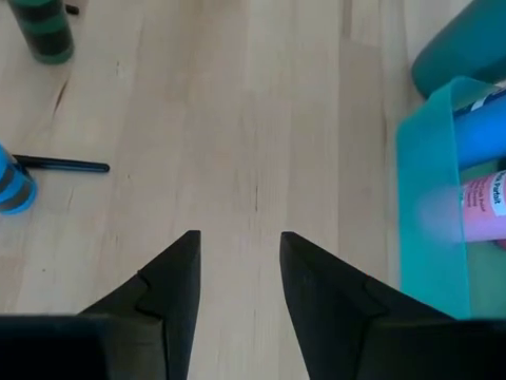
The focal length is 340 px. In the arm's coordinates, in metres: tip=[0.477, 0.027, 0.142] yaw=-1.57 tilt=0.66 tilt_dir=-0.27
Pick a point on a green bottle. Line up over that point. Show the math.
Green bottle: pixel (58, 40)
Where the gripper would land: (184, 268)
Offset right in the image ~ -0.100 m
Offset up in the image ~ 0.158 m
Image right, in the arm's axes = (cos(yaw), sin(yaw)) = (cos(-1.57), sin(-1.57)) = (0.001, -1.000)
Image up, in the arm's axes = (-sin(yaw), cos(yaw)) = (1.000, 0.001)
Move = offset right * image right + offset up * image up = -0.100 * (0.001, -1.000) + 0.158 * (1.000, 0.001) = (0.158, 0.100) m
Target = tip + move = (0.477, 0.027) + (0.158, 0.100) = (0.635, 0.127) m
Distance to move = sqrt(0.158**2 + 0.100**2) = 0.187 m
Already lined up (within 0.02 m)? 0.187 >= 0.02, so no
